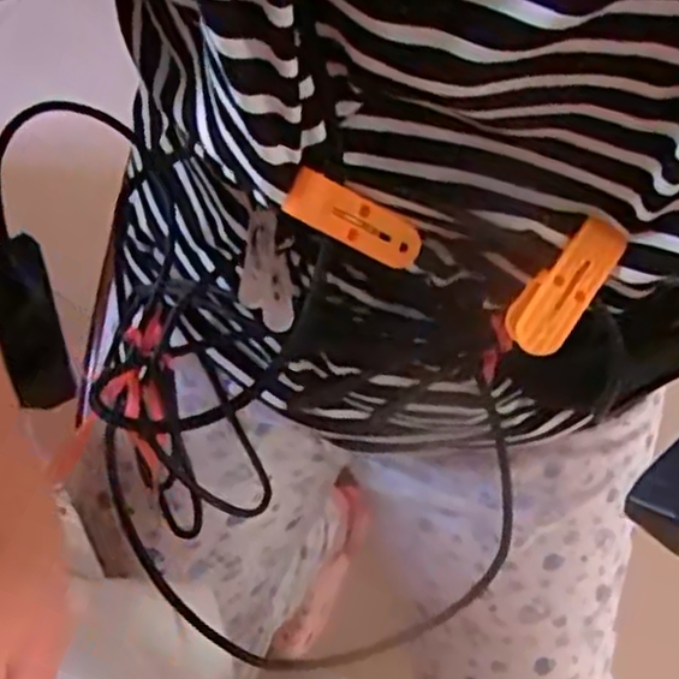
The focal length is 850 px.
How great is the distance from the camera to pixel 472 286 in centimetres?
39.8

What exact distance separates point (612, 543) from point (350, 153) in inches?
14.31

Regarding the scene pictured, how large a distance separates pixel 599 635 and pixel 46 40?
0.554 metres

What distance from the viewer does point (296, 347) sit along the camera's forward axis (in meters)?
0.446

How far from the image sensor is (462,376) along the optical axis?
42.8 cm

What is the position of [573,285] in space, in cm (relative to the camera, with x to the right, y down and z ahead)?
(8.7, -2.0, 31.6)

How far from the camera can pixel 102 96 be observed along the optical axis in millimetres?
623

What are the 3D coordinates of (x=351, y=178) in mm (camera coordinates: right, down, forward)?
(5, -60, 320)

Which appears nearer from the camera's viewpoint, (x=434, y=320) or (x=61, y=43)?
(x=434, y=320)

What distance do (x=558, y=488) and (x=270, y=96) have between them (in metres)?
0.355

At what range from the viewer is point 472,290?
0.400 meters

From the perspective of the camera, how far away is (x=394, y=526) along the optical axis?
0.577 metres

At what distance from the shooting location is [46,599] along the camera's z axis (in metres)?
0.226

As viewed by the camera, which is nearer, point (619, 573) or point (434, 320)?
point (434, 320)

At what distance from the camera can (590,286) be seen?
316mm

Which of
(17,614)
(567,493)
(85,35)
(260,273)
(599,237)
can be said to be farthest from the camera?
(85,35)

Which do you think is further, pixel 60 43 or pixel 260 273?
pixel 60 43

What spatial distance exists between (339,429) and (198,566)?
5.93 inches

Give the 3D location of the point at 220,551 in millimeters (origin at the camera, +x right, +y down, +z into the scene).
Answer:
(-81, 143, 571)

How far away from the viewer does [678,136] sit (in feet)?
0.904

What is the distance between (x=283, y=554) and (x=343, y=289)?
0.242 m

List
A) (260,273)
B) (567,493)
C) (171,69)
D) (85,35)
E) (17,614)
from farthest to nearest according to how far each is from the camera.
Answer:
1. (85,35)
2. (567,493)
3. (260,273)
4. (171,69)
5. (17,614)

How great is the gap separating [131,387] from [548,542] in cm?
28.6
